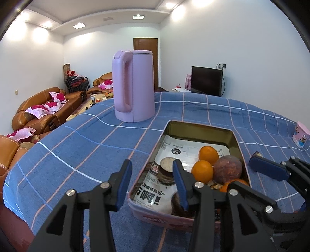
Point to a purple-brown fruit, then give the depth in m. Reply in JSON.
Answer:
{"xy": [227, 169], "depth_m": 0.137}

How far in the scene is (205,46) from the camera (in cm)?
151.7

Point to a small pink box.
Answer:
(302, 134)

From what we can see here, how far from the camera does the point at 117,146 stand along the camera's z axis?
0.827 ft

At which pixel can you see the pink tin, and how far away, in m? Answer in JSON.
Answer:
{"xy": [201, 126], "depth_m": 0.240}

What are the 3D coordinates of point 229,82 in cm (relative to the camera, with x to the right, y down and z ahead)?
(109.7, -70.8, 128.6)

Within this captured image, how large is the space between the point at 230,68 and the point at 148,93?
1586mm

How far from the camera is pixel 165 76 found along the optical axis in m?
3.662

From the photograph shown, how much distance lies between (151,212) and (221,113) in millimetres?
394

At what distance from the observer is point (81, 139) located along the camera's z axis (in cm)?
25.5

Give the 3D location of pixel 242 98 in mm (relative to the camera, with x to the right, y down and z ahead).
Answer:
(1160, -437, 1139)

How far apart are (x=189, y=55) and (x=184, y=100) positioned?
2.396 m

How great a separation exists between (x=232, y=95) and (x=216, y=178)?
164.6cm

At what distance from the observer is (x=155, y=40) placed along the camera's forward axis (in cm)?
335.0

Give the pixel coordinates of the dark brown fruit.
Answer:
(178, 205)

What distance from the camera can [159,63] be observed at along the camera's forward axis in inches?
151.53

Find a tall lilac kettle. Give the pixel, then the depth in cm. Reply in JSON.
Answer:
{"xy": [135, 85], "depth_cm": 30.5}

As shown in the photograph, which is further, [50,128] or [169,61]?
[169,61]

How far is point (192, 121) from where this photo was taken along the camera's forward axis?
35.6 cm

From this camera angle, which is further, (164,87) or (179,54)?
(164,87)

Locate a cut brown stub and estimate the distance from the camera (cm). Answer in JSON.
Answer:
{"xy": [167, 171], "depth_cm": 15.5}

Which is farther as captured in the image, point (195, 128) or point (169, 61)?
point (169, 61)

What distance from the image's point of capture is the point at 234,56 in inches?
40.99
